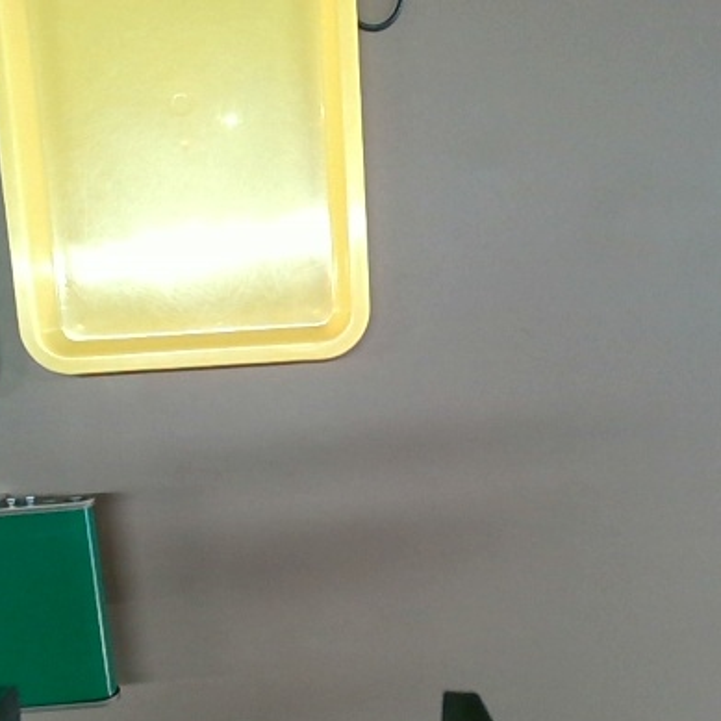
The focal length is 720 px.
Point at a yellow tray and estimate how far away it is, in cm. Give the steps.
Position in the image: (182, 138)
Endpoints: (3, 188), (362, 171)
Size in the image = √((362 − 3)² + (188 − 171)²) = 359 px
True size ≈ 26.3 cm
Depth = focal length × true size / size in the image = 720 × 26.3 / 359 = 52.7 cm
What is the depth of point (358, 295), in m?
0.542
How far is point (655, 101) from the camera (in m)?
0.545
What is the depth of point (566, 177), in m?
0.553
